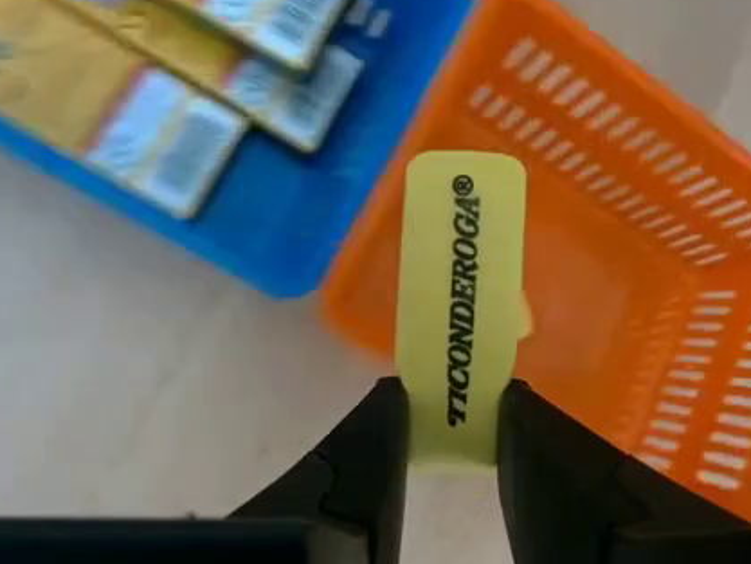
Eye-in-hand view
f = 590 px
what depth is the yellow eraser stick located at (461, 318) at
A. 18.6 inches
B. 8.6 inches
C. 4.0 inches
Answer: C
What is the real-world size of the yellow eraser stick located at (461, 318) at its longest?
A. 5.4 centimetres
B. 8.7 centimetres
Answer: A
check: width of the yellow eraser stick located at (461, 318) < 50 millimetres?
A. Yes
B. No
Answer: A
